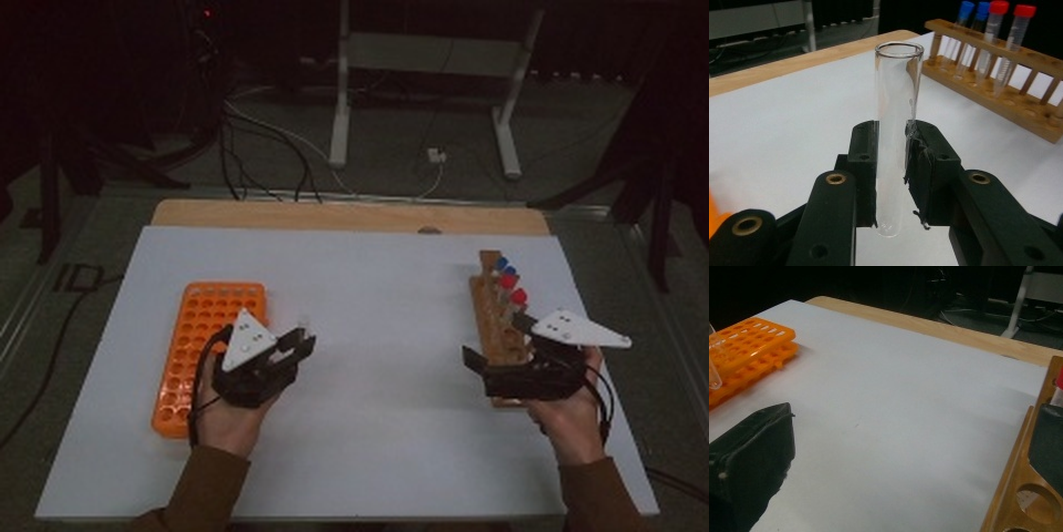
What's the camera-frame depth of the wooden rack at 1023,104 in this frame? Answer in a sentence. The camera is separated from the wooden rack at 1023,104 by 35.7 cm.
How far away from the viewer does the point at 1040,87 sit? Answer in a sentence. The point at 1040,87 has a depth from the camera of 42.9 cm.
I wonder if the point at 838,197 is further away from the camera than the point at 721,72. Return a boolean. False
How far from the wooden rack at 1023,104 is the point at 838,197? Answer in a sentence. The point at 838,197 and the wooden rack at 1023,104 sit about 36.7 cm from each other.
